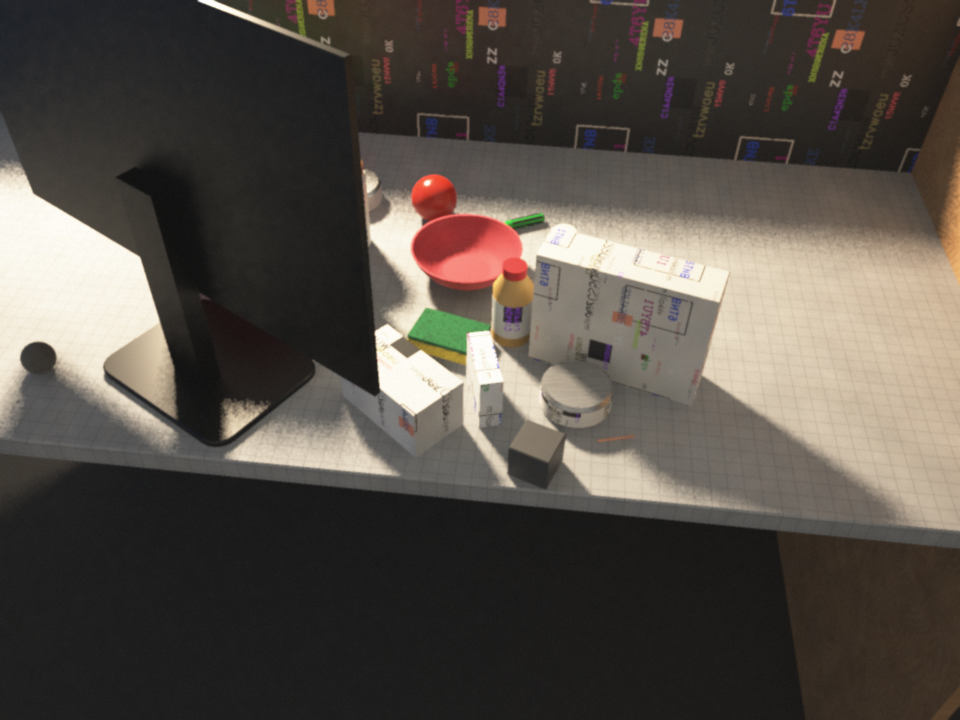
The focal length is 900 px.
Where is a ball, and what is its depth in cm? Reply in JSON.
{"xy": [434, 197], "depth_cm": 127.8}
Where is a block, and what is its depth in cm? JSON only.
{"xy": [536, 454], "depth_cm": 95.2}
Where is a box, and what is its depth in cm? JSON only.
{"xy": [484, 379], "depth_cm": 99.4}
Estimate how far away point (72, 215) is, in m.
1.079
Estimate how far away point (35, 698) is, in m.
1.722
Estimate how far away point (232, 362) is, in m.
1.094
